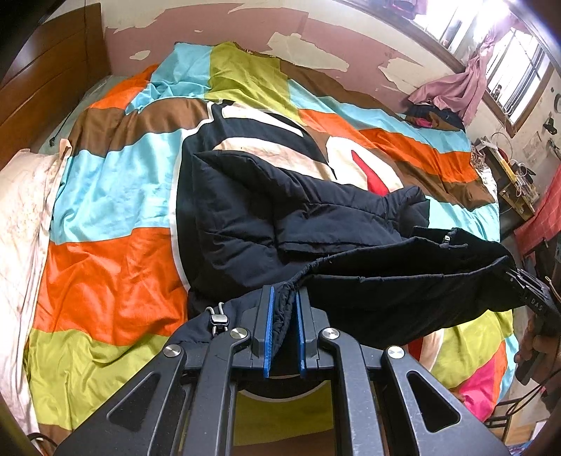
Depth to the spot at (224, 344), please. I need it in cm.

7.1 centimetres

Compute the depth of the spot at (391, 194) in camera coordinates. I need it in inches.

16.9 inches

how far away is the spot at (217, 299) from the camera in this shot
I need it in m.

0.313 metres

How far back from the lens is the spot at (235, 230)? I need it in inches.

12.2 inches

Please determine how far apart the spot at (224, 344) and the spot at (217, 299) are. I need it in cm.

26.1 centimetres

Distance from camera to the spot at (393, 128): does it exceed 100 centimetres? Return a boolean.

false

